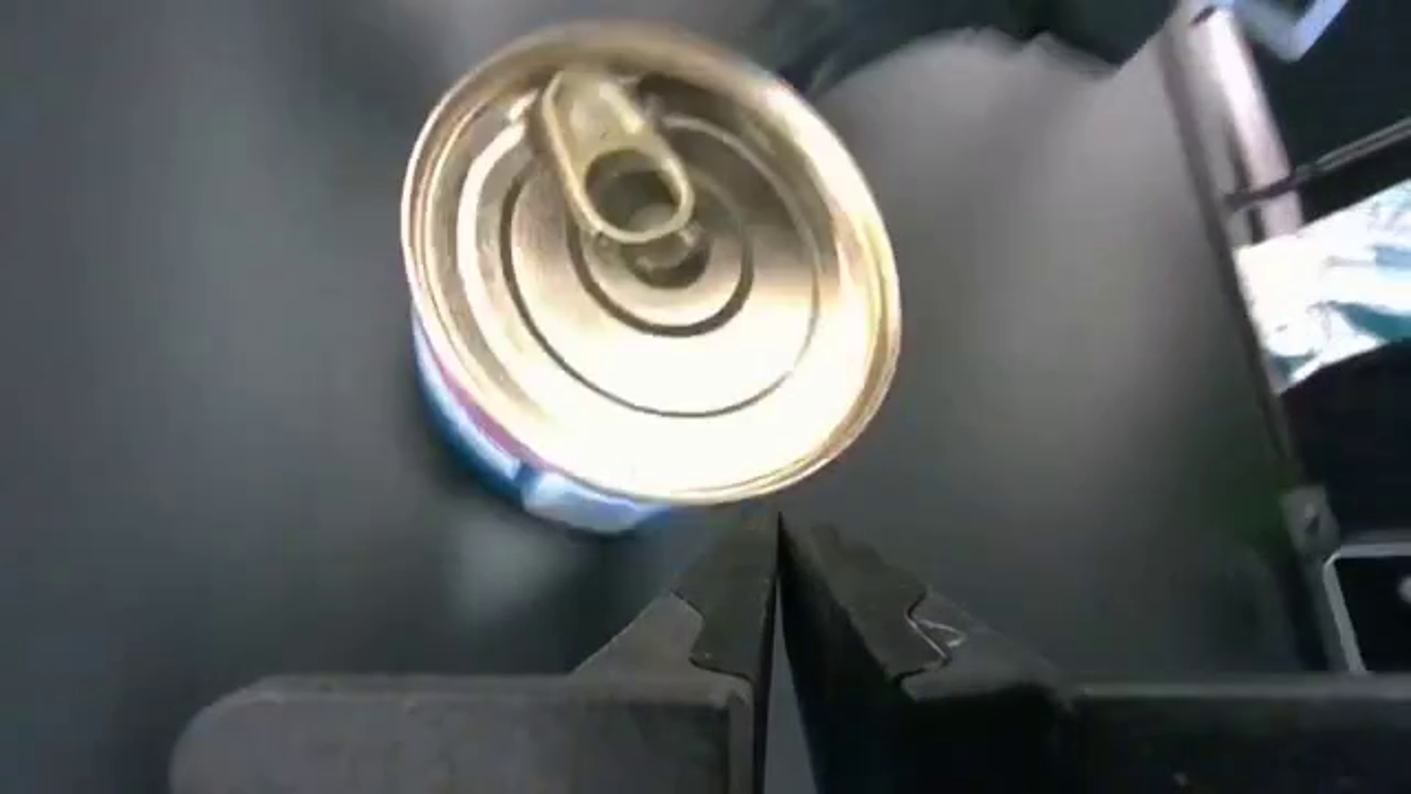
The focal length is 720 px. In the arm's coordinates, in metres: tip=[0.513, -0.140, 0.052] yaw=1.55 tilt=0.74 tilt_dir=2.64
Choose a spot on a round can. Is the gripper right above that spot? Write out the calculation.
Round can: at (658, 263)
Spot straight below the gripper: (672, 554)
Offset right in the image ≈ -0.019 m
Offset up in the image ≈ 0.044 m
Image right, in the arm's axes = (cos(yaw), sin(yaw)) = (cos(1.55), sin(1.55)) = (0.021, 1.000)
Image up, in the arm's axes = (-sin(yaw), cos(yaw)) = (-1.000, 0.021)
Move = offset right * image right + offset up * image up = -0.019 * (0.021, 1.000) + 0.044 * (-1.000, 0.021) = (-0.044, -0.018) m
New position = tip + move = (0.513, -0.140) + (-0.044, -0.018) = (0.469, -0.158) m
Length of the move = sqrt((-0.044)^2 + (-0.018)^2) = 0.048 m
Lined up (within 0.02 m)? 0.048 >= 0.02, so no
